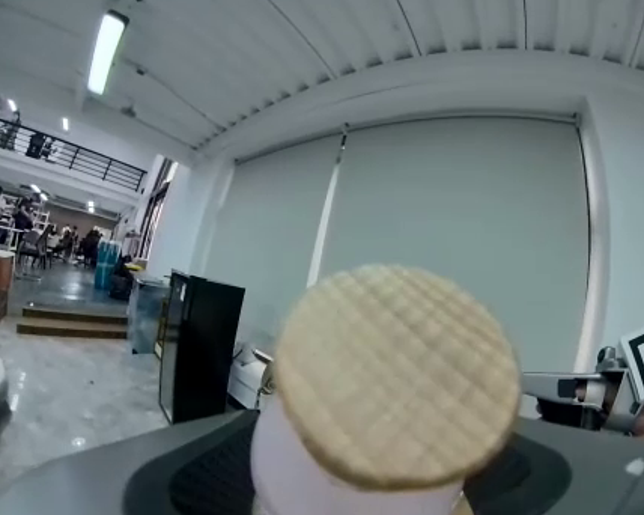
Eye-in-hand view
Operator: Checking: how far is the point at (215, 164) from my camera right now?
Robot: It's roughly 113.9in from the lens.
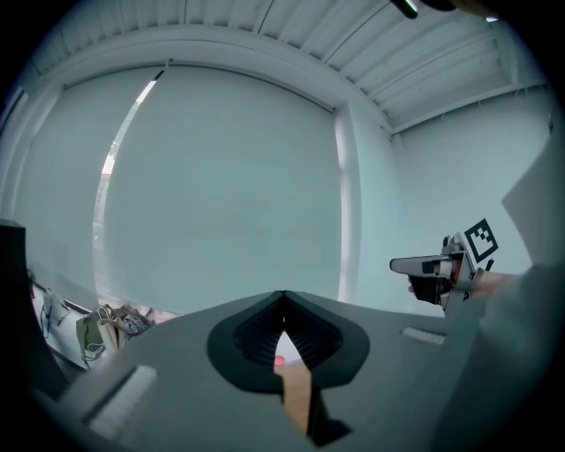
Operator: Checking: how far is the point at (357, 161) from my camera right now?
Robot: It's roughly 37.2in from the lens.
